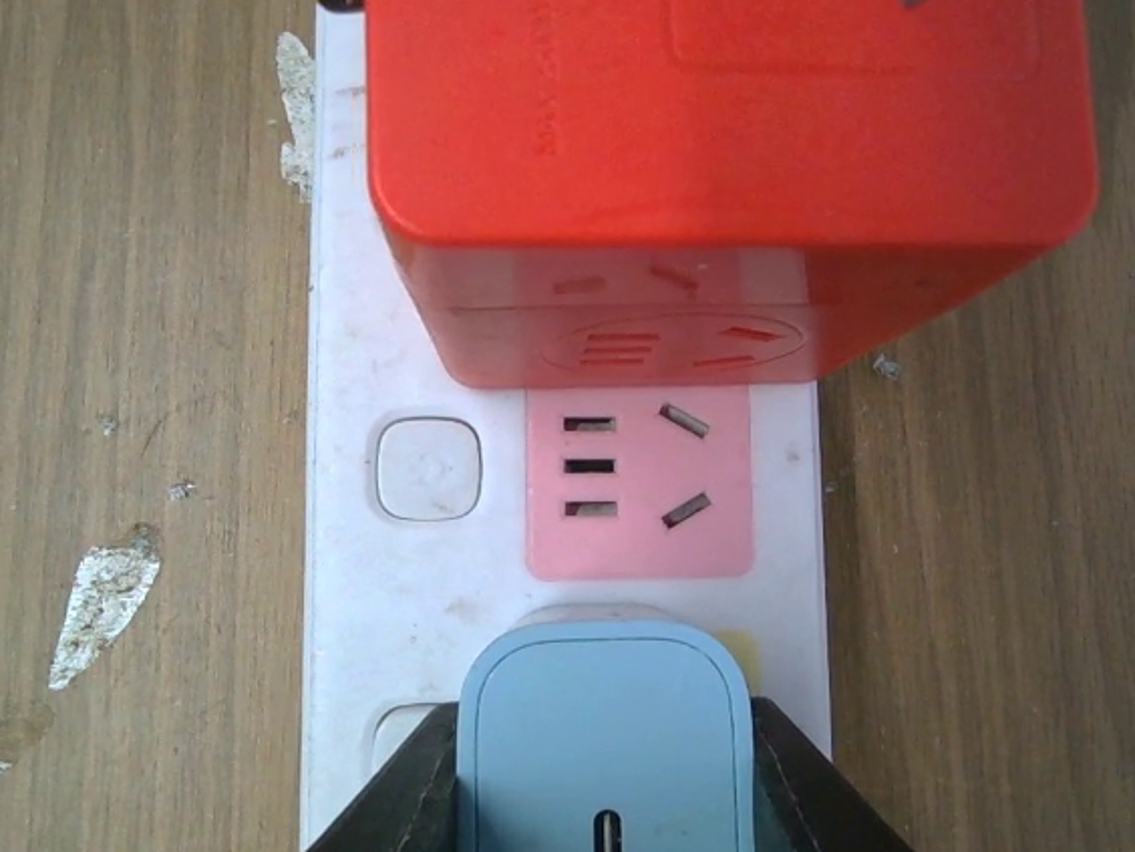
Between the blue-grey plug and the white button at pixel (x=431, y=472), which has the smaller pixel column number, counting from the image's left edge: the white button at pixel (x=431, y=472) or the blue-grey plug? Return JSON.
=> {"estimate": "the white button"}
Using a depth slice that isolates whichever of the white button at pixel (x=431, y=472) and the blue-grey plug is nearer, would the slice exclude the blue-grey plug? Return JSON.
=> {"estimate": "no"}
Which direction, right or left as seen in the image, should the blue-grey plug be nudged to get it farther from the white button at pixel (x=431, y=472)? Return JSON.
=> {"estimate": "right"}
